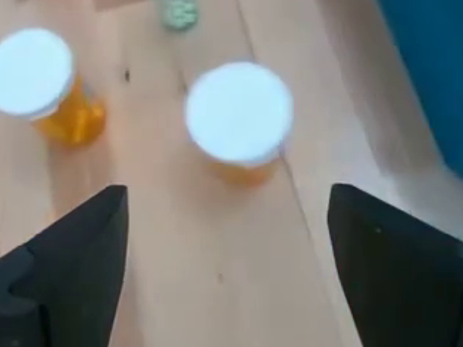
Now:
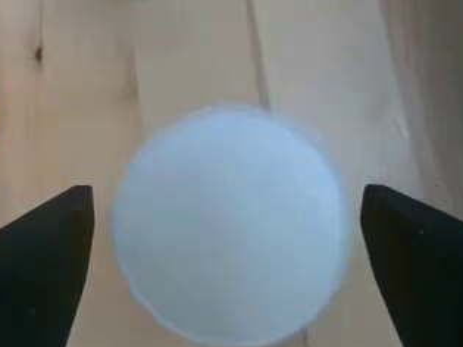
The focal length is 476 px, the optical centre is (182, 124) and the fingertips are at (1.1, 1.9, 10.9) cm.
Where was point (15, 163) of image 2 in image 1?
[120, 139]
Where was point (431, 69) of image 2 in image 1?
[360, 59]
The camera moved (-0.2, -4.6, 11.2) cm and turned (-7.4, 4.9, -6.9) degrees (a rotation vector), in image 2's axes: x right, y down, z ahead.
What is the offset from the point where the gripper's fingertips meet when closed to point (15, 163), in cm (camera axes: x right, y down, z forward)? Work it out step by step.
In image 1: (120, 139)
Lens distortion: small
With the camera's turn undone = (120, 139) rotated by (7.4, -4.9, 6.9) degrees = (80, 67)
Disparity in y = 67 − 163 = -96 px
Pixels from centre = 67 − 124 = -57 px
Depth = (focal length × move down − pixels from centre × move ahead) ÷ disparity = (476 × (-4.6) − (-57) × 11.2) ÷ (-96) = (-2189.6 − (-638.4)) ÷ (-96) = -1551.2 ÷ (-96) = 16.2 cm
Right of the camera = (x − centre x) × depth ÷ focal length = (15 − 182) × 16.2 ÷ 476 = -5.7 cm
Down from the camera = (y − centre y) × depth ÷ focal length = (163 − 124) × 16.2 ÷ 476 = 1.3 cm
Offset = (right, down, depth) − fingertips = (-5.7, 1.3, 16.2) − (1.1, 1.9, 10.9) = (-6.8, -0.6, 5.3) cm
Would closing now pinch that exact spot? no
